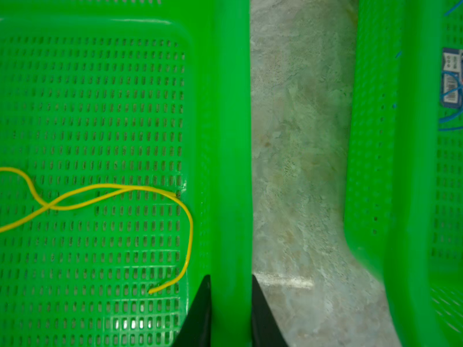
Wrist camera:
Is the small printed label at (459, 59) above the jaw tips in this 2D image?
Yes.

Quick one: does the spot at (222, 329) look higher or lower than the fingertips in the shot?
Lower.

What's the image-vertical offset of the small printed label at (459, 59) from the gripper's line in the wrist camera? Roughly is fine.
Up by 0.10m.

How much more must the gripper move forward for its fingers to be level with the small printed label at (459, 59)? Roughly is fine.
Roughly 0.15m.

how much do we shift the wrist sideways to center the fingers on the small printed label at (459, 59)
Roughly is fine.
Right by 0.22m.

